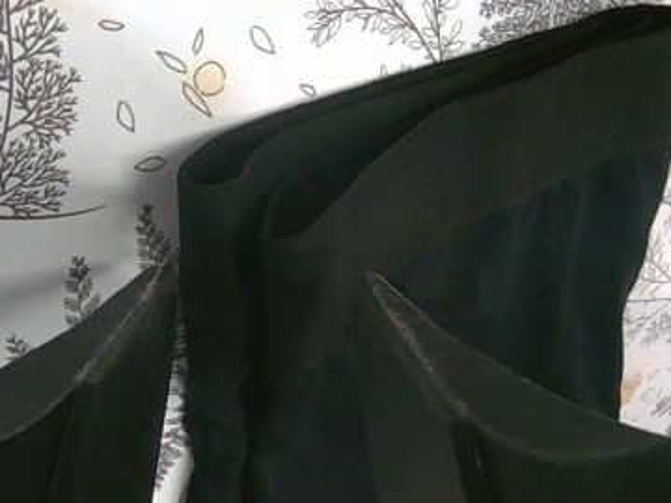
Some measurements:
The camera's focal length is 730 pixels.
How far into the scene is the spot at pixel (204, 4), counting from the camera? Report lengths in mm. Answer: 139
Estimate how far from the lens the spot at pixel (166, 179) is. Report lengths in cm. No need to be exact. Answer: 15
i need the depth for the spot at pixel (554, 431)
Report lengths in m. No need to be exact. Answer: 0.07
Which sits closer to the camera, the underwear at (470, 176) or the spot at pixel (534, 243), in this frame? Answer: underwear at (470, 176)
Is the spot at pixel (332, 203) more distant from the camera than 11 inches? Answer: No.
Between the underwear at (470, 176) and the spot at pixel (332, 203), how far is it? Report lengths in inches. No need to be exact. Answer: 2
